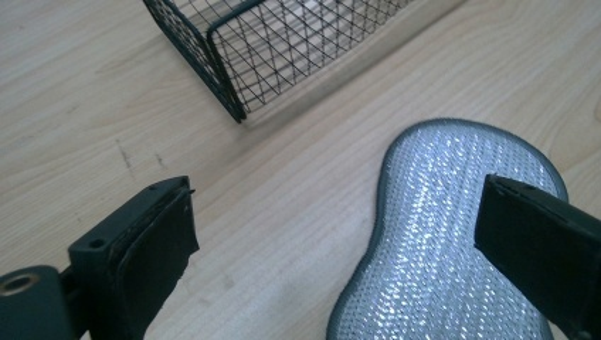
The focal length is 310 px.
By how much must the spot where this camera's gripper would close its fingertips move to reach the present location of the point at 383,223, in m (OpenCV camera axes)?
(0.037, 0.023, 0.061)

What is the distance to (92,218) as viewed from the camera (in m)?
0.20

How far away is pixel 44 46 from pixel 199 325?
30.2 centimetres

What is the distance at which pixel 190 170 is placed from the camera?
0.21 meters

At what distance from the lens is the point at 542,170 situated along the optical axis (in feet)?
0.58

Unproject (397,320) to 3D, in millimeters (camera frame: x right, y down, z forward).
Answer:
(48, 75, 151)

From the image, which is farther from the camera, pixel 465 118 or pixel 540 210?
pixel 465 118

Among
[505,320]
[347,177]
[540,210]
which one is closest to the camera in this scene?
[540,210]

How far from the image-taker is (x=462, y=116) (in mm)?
207

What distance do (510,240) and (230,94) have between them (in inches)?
6.57

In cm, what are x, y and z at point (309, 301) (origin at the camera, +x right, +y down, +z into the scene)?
(0.5, 7.1, 16.8)

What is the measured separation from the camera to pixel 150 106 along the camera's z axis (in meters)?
0.24

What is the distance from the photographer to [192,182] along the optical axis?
0.21 m

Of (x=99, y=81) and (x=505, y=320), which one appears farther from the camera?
(x=99, y=81)

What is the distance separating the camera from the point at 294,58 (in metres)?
0.24

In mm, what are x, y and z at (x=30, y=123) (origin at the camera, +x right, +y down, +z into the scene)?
(-219, -38, 247)

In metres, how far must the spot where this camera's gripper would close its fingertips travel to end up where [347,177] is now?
0.09

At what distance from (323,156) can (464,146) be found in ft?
0.28

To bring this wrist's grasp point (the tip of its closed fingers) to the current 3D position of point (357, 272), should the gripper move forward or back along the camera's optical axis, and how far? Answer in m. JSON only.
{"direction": "forward", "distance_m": 0.053}

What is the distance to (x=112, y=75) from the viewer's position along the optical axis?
26.2cm

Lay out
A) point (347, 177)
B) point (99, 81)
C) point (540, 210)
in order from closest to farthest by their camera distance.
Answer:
point (540, 210)
point (347, 177)
point (99, 81)

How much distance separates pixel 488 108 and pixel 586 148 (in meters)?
0.06

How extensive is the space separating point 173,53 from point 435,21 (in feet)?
0.73

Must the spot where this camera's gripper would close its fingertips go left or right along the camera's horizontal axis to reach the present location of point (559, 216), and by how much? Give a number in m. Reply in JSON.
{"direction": "right", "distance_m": 0.045}

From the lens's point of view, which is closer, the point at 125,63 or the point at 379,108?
the point at 379,108

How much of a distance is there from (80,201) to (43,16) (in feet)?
0.76

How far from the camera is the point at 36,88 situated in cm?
26.6
